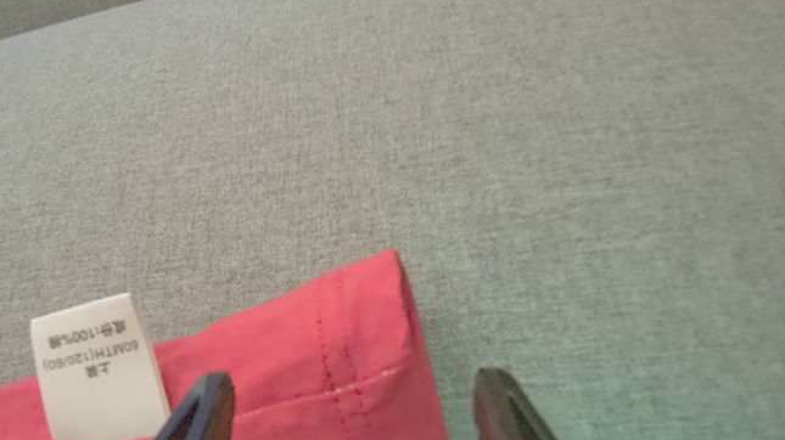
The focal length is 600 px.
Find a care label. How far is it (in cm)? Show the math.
Pixel: (95, 370)
Edge pixels: (41, 389), (155, 360)
Size in pixels = sqrt((155 - 41)^2 + (389 - 360)^2) = 118 px
Real size ≈ 2.9 cm
Distance = focal length * real size / size in pixels = 600 * 2.9 / 118 = 14.7 cm
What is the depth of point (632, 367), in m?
0.129
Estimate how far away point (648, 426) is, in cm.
12.3
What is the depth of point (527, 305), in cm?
14.3
